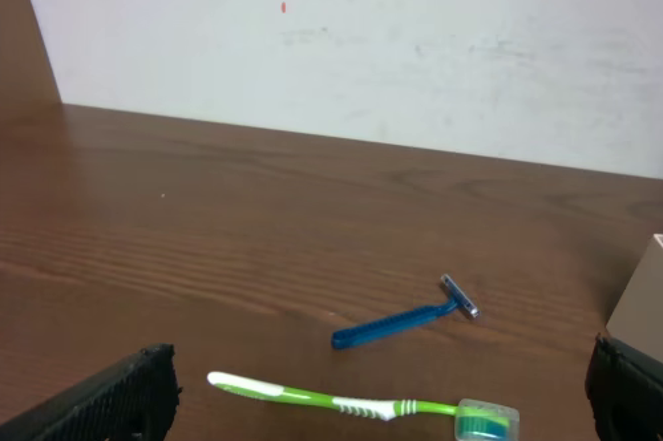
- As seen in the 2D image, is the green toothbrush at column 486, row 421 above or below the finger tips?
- below
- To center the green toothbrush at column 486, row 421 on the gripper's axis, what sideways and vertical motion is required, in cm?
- right 6.8 centimeters, down 15.0 centimeters
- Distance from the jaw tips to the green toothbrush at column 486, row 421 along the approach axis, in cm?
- about 10.2 centimeters
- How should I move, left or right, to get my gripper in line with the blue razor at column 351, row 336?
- left
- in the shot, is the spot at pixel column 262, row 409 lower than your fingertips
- yes
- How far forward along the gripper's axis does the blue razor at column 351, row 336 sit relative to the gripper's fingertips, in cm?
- about 16.5 centimeters
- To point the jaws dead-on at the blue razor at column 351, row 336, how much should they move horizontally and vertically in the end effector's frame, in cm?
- left 1.4 centimeters, down 14.3 centimeters
